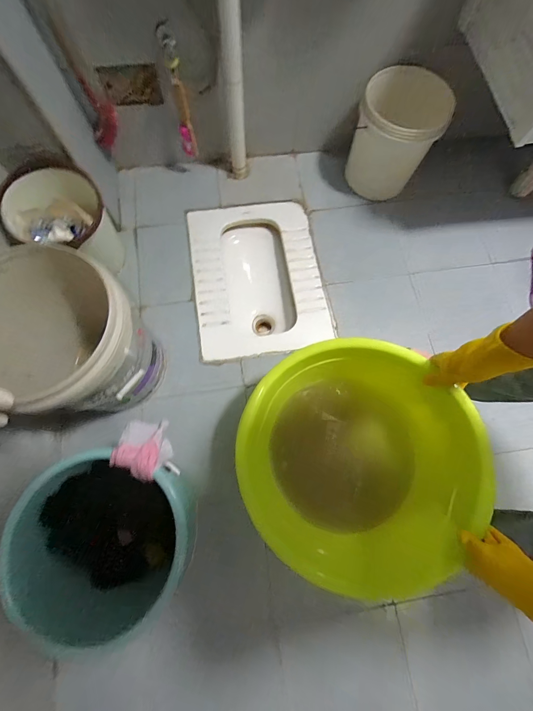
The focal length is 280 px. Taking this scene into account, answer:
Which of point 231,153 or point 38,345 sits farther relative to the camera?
point 231,153

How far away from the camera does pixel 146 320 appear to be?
0.892 metres

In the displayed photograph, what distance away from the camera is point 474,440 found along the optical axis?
634 millimetres

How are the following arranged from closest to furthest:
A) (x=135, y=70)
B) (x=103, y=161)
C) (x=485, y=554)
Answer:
(x=485, y=554)
(x=135, y=70)
(x=103, y=161)

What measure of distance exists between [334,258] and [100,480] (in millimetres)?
942

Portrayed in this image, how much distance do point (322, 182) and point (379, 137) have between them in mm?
263

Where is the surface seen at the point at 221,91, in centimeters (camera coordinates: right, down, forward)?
(-13.0, -76.3, 82.3)

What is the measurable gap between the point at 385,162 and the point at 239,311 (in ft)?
2.204

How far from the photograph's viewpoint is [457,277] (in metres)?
0.986

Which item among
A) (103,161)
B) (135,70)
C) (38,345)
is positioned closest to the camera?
(38,345)

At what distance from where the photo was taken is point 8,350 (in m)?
0.639

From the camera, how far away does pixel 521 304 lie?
0.937m

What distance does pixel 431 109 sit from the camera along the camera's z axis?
42.76 inches

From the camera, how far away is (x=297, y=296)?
953 millimetres

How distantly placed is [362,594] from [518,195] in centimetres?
148.2

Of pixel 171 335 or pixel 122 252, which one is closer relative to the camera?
pixel 171 335

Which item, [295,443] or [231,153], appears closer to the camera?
[295,443]

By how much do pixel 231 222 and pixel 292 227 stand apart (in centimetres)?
21.9

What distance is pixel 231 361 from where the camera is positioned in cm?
87.8

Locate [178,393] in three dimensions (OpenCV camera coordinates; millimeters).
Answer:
(-261, 113, 844)

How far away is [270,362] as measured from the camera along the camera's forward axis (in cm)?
88.0

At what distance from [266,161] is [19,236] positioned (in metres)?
0.823

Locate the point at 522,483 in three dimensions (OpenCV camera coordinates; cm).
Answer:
(70.9, 35.5, 78.9)
